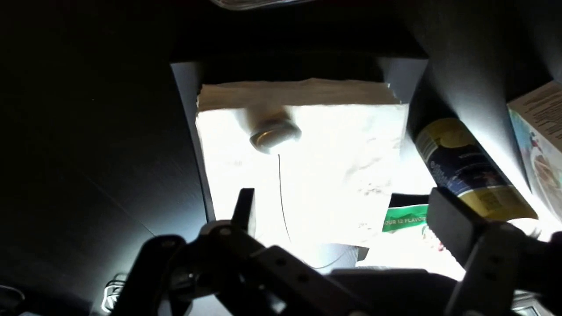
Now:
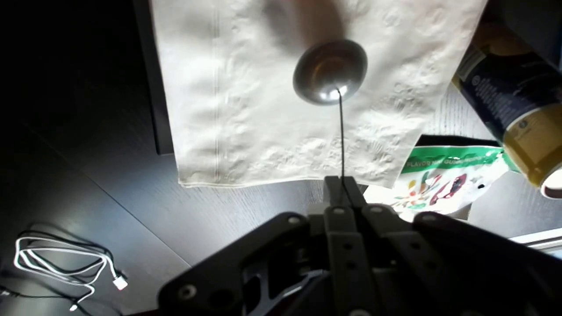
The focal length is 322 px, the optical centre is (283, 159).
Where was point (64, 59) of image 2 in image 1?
[147, 166]
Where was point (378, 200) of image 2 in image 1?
[385, 250]
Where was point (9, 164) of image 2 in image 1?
[106, 233]
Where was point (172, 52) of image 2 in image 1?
[215, 178]
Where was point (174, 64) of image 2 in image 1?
[217, 184]
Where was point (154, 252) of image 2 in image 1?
hidden
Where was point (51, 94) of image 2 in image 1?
[137, 187]
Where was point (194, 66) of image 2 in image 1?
[228, 183]
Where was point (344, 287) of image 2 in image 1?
on the gripper
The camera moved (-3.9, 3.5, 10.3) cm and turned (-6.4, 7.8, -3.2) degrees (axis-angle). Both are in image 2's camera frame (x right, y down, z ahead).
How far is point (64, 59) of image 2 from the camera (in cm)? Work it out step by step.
Same point in image 1: (147, 166)
Lens distortion: small
Without the rotation = (147, 166) rotated by (6.4, -7.8, 3.2) degrees = (92, 120)
Disparity in y = 120 - 59 = 61 px
Pixels from centre = 120 - 159 = -39 px
Depth = (focal length × move down - pixels from centre × move ahead) / disparity = (322 × 3.5 - (-39) × 10.3) / 61 = (1127 - (-401.7)) / 61 = 1528.7 / 61 = 25.1 cm
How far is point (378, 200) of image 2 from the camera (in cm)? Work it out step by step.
Same point in image 1: (385, 250)
Lens distortion: small
Without the rotation = (385, 250) rotated by (6.4, -7.8, 3.2) degrees = (333, 214)
Disparity in x = 333 - 378 = -45 px
Pixels from centre = 333 - 283 = 50 px
Depth = (focal length × move right - pixels from centre × move ahead) / disparity = (322 × (-3.9) - 50 × 10.3) / (-45) = (-1255.8 - 515) / (-45) = -1770.8 / (-45) = 39.4 cm
